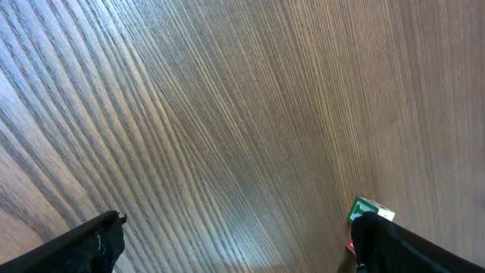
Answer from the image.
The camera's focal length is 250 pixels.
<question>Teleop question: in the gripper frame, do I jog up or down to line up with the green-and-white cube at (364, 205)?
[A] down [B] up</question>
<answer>[A]</answer>
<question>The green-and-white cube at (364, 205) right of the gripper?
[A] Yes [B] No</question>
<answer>[A]</answer>
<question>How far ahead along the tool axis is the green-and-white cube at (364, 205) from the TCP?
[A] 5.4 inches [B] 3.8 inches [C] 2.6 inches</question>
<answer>[A]</answer>
